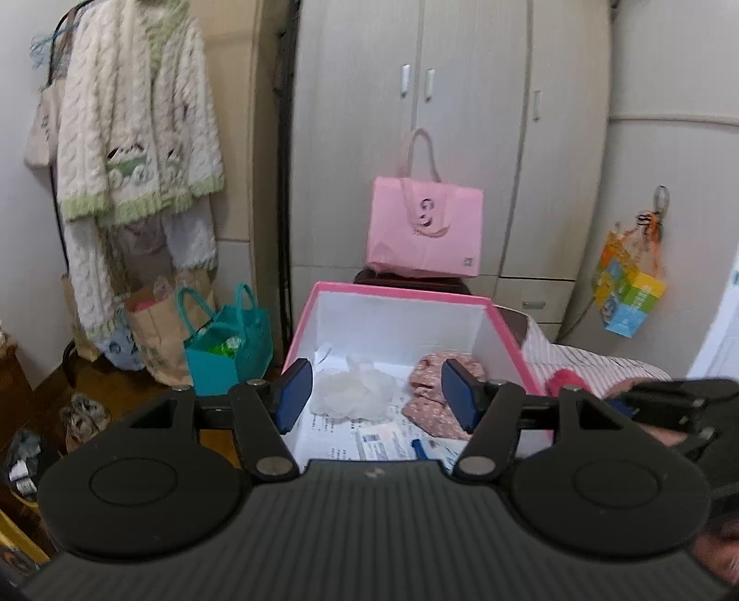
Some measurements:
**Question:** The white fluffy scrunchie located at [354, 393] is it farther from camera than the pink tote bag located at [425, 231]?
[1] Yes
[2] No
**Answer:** 2

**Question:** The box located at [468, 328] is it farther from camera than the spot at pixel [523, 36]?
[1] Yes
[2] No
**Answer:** 2

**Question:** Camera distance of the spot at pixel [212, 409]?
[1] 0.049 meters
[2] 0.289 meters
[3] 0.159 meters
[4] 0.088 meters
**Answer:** 4

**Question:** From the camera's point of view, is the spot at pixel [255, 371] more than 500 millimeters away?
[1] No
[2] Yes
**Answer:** 2

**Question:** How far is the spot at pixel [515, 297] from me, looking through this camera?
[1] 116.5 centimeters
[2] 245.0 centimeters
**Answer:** 1

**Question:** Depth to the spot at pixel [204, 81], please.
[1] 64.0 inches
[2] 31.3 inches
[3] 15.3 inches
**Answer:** 2

